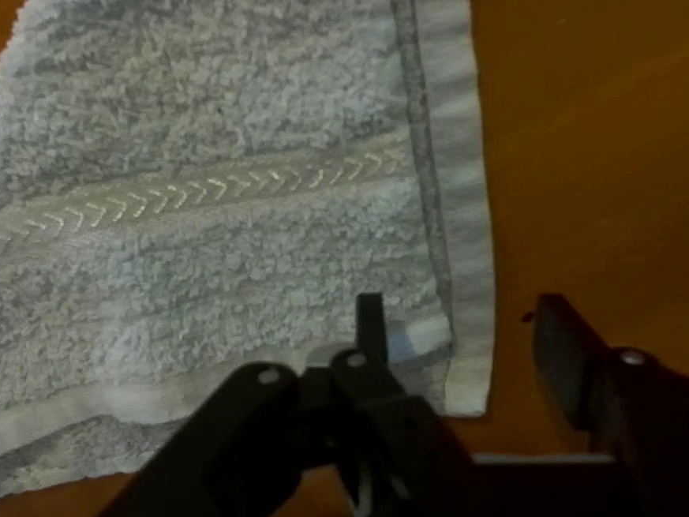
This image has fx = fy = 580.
Q1. How do the spot at pixel (x=499, y=407) and the spot at pixel (x=132, y=136) compare, which is closer to the camera?
A1. The spot at pixel (x=132, y=136)

Q2. Who is nearer to the camera, the spot at pixel (x=342, y=356) or the spot at pixel (x=73, y=430)?
A2. The spot at pixel (x=342, y=356)

Q3. How far into the scene is the spot at pixel (x=270, y=32), counting from the camera?
A3. 154 mm

Q4. The spot at pixel (x=8, y=280) vs the spot at pixel (x=650, y=432): is the first one nearer the camera? (yes/no)
A4. No

